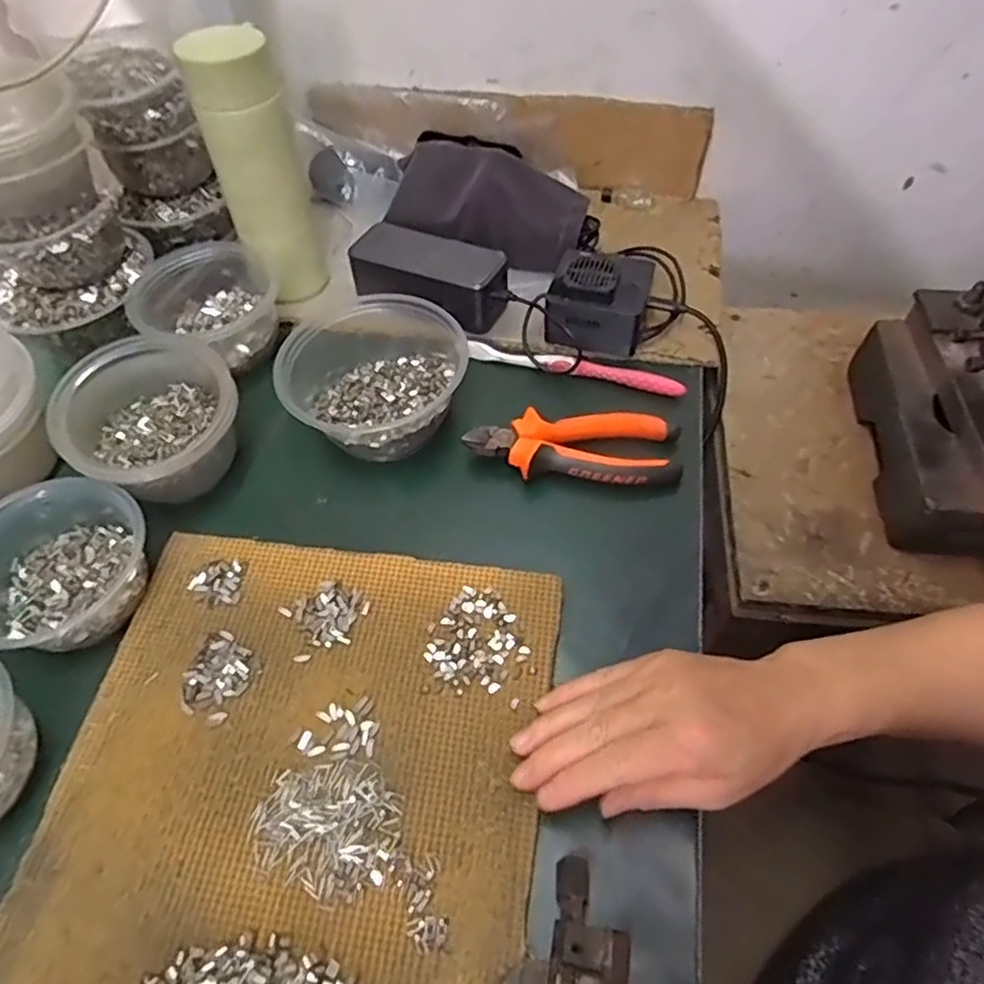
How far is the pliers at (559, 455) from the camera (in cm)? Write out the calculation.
Opposite edges: (468, 431), (669, 440)
True span across the view ≈ 14.9 cm
Apparent span = sqrt((669 - 468)^2 + (440 - 431)^2) = 201 px
Focal length ≈ 660 px
Distance from the camera = focal length * true span / apparent span = 660 * 14.9 / 201 = 48.9 cm
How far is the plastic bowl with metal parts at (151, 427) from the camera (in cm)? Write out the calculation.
Opposite edges: (46, 419), (236, 419)
True span across the view ≈ 13.5 cm
Apparent span = 236 - 46 = 190 px
Distance from the camera = focal length * true span / apparent span = 660 * 13.5 / 190 = 46.9 cm
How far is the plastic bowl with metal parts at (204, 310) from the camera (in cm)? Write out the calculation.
Opposite edges: (124, 309), (278, 309)
True span across the view ≈ 12.8 cm
Apparent span = 278 - 124 = 154 px
Distance from the camera = focal length * true span / apparent span = 660 * 12.8 / 154 = 54.9 cm
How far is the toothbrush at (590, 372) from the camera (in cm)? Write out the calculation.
Opposite edges: (468, 348), (687, 389)
True span across the view ≈ 18.1 cm
Apparent span = sqrt((687 - 468)^2 + (389 - 348)^2) = 223 px
Distance from the camera = focal length * true span / apparent span = 660 * 18.1 / 223 = 53.6 cm
